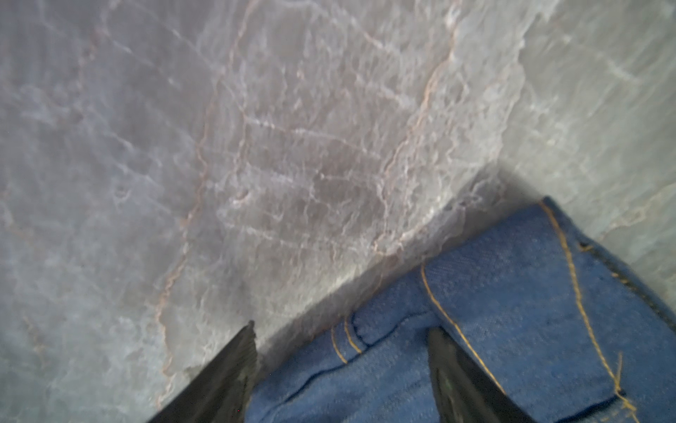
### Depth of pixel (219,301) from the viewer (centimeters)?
Somewhere near 9.6 cm.

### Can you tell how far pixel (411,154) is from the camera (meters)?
Depth: 0.075 m.

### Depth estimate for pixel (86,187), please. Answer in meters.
It's 0.081 m away.

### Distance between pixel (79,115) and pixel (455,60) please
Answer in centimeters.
Close to 11.4 cm.

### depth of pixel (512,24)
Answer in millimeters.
Roughly 63 mm from the viewpoint.

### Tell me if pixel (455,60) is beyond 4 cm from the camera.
Yes

